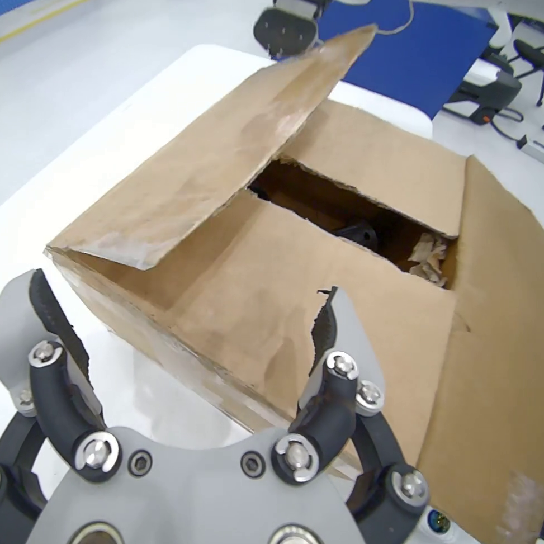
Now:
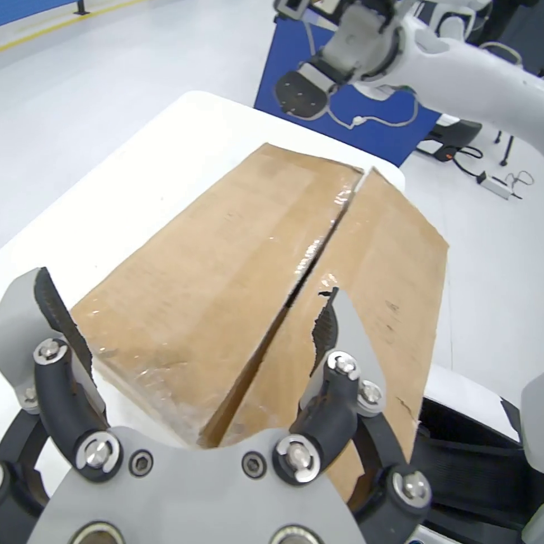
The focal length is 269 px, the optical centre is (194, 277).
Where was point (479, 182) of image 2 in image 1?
[519, 147]
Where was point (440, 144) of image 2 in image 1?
[476, 105]
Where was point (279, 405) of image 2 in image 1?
[262, 299]
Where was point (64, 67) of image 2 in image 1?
[78, 45]
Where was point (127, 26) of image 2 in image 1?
out of view
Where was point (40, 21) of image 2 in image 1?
[53, 1]
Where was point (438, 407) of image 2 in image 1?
hidden
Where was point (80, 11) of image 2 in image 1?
out of view
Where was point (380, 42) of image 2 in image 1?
out of view
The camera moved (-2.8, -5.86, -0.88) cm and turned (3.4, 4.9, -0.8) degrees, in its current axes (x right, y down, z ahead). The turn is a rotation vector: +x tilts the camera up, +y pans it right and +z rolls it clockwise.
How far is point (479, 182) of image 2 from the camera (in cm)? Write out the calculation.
Match in image 1: (519, 147)
Lens distortion: too large to triangulate
Estimated depth ≈ 195.0 cm
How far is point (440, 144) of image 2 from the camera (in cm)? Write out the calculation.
Match in image 1: (476, 105)
Lens distortion: too large to triangulate
Estimated depth ≈ 194.2 cm
